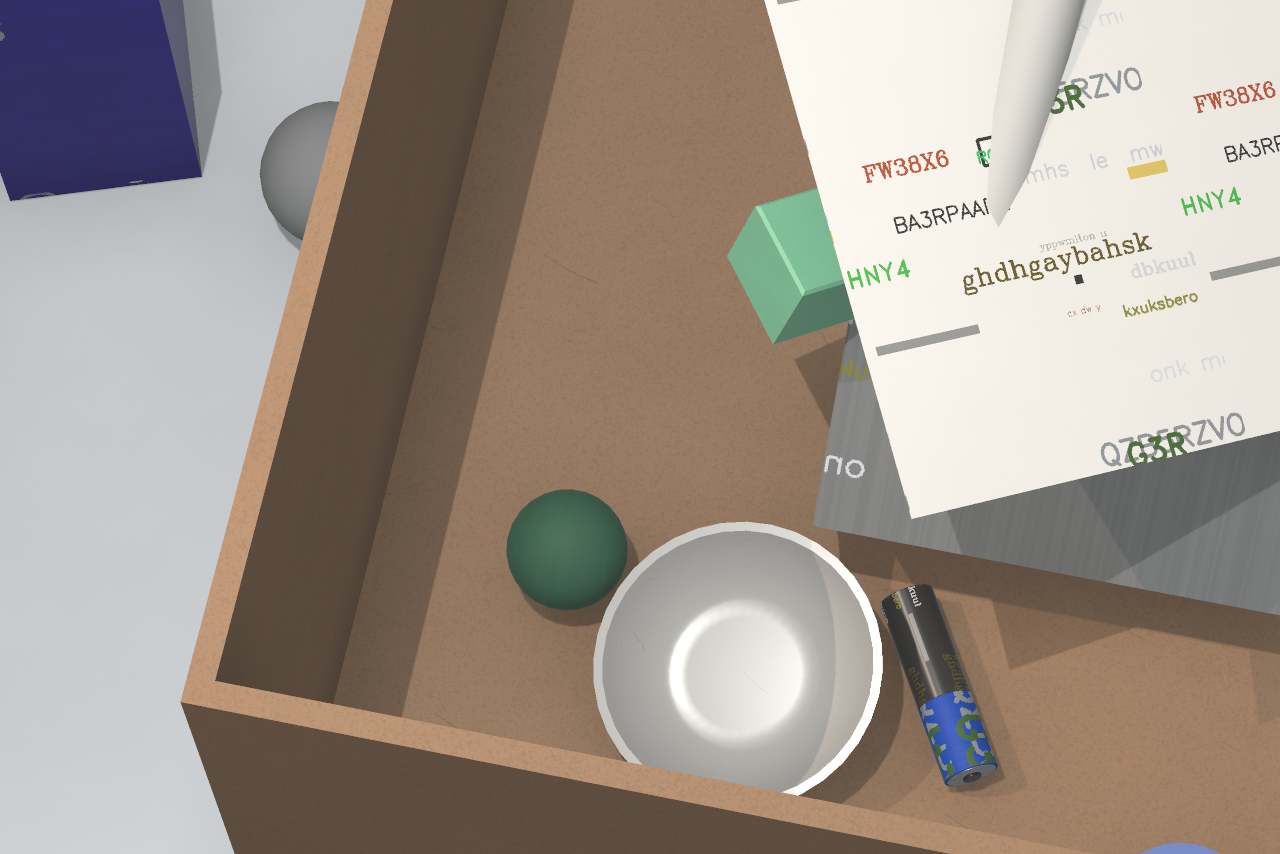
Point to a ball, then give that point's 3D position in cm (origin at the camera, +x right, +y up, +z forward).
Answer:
(567, 549), at (-2.3, -4.0, 124.1)

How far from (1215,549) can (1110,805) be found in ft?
0.306

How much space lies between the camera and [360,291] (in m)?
1.157

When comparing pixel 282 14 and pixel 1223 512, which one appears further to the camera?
pixel 282 14

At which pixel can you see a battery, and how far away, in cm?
[938,685], 124.4 cm

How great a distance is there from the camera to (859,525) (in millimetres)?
1236

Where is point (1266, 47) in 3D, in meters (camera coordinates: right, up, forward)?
(0.197, 0.119, 1.204)

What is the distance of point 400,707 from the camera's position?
1.261 metres

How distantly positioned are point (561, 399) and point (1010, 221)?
200mm

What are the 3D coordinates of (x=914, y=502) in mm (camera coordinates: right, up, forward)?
(82, -23, 1143)

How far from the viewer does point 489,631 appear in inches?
50.03

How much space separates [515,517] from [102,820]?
170 mm

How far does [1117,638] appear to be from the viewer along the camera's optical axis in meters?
1.269

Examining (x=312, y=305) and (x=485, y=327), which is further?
(x=485, y=327)

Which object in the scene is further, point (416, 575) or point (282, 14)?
point (282, 14)

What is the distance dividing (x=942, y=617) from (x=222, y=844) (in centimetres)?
24.7

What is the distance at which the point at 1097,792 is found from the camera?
124.9 centimetres

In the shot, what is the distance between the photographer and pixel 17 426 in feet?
4.273

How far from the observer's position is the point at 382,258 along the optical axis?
1.187 meters
